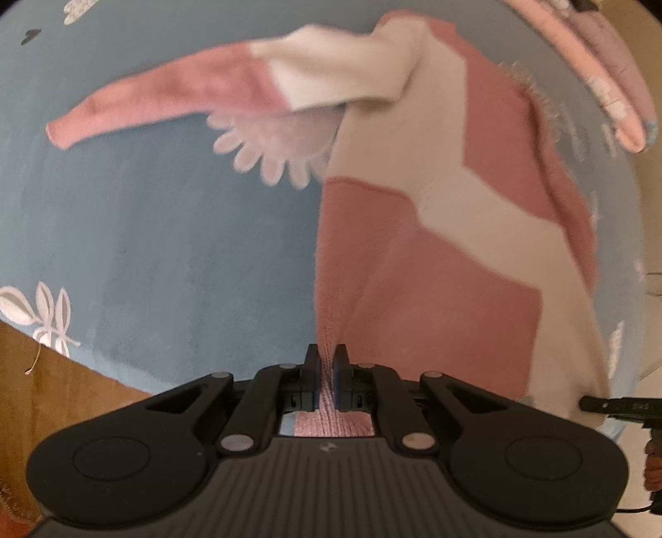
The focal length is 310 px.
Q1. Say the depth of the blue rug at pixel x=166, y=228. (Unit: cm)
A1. It's roughly 23.1 cm from the lens.

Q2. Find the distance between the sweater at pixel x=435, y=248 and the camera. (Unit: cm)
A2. 27.2 cm.

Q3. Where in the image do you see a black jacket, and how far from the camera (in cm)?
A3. I don't see the black jacket anywhere in the frame.

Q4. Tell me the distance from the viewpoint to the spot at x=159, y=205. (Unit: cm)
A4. Looks like 23.0 cm.

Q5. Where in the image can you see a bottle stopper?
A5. The camera can't see the bottle stopper from here.

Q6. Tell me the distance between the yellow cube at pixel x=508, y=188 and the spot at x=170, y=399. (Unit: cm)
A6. I don't see any yellow cube in this image.

